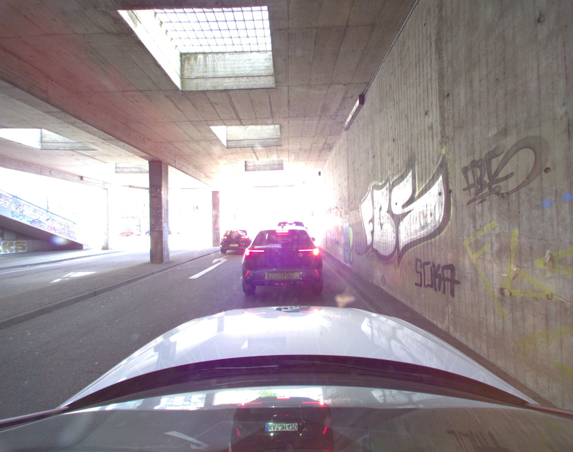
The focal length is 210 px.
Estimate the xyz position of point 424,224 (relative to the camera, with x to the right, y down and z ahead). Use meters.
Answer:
(2.03, 0.00, 3.23)

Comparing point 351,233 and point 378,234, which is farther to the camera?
point 351,233

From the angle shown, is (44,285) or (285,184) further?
(285,184)

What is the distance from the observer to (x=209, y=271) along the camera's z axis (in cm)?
736

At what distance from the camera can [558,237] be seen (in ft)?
5.39

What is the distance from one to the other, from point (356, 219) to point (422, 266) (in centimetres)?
336

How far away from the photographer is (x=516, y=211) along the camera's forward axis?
1.95 m

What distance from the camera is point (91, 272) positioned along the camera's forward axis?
24.7 feet

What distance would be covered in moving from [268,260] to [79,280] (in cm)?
559

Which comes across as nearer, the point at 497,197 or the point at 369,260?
the point at 497,197

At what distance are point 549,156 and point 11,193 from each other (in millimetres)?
22182

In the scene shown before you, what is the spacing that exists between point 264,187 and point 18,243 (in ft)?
52.4

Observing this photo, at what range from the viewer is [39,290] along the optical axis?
16.3ft

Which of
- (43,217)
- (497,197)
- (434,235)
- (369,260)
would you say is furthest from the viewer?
(43,217)

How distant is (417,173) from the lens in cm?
337

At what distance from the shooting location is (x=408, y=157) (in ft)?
12.0

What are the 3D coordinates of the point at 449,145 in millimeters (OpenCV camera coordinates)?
(2013, -996, 2715)

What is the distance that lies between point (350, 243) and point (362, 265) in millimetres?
1263

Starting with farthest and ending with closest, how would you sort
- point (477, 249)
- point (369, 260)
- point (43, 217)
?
point (43, 217) > point (369, 260) > point (477, 249)

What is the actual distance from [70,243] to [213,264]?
14339mm

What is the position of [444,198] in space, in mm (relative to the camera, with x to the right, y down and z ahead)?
(2028, -344, 2832)

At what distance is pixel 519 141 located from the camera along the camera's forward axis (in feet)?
6.22

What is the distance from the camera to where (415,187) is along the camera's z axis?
3.46 m
